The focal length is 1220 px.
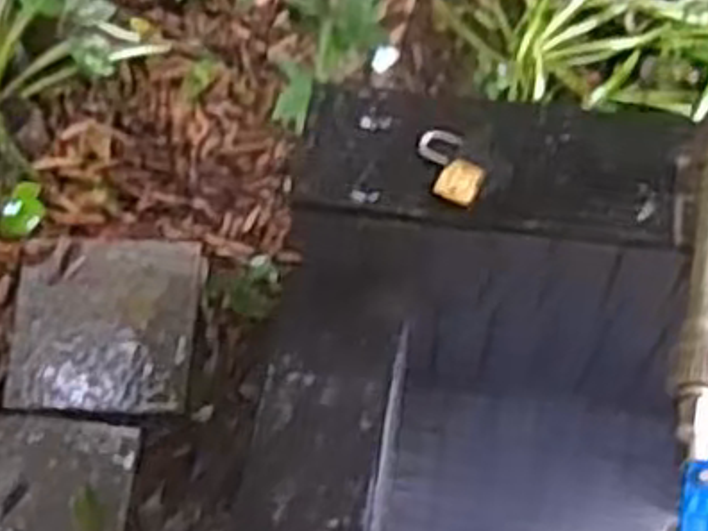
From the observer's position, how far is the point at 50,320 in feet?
4.334

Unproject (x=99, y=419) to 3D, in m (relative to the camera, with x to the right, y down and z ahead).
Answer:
(-0.271, 0.164, 1.296)

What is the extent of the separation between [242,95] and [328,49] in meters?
0.186

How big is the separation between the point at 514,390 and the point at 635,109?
0.370 meters

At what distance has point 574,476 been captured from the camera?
123.8 centimetres

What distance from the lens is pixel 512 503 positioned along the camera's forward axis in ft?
4.070

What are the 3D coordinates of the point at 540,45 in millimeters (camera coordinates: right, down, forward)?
(210, -247, 1370)

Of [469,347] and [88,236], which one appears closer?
[469,347]

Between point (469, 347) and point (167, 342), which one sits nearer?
point (469, 347)

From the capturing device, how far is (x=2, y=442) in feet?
4.200

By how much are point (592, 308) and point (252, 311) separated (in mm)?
451

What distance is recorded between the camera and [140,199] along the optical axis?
1.366 meters

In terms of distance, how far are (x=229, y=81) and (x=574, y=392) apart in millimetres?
537

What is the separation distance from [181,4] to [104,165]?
0.212 meters

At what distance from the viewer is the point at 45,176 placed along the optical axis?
136.5 centimetres

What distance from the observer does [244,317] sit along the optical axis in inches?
52.10

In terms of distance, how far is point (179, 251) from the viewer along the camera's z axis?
1347 millimetres

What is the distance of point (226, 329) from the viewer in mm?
1322

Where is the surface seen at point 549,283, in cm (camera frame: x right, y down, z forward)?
(16.0, 1.5, 99.3)

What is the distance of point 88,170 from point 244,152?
0.177m
